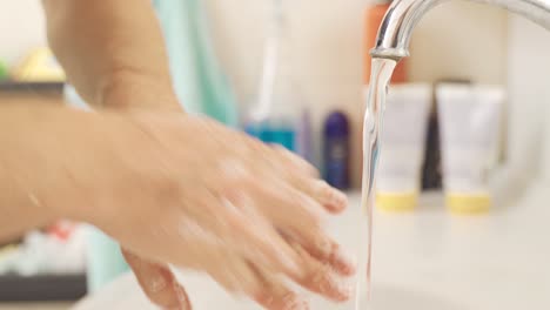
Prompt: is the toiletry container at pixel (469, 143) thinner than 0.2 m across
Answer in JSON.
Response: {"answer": true}

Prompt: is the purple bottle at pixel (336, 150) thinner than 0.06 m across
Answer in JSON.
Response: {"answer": true}

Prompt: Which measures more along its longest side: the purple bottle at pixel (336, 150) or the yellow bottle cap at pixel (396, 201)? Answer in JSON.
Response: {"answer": "purple bottle"}

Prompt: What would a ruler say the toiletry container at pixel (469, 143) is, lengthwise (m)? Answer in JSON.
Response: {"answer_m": 0.15}

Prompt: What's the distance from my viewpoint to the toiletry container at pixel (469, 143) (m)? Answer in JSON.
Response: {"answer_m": 1.22}

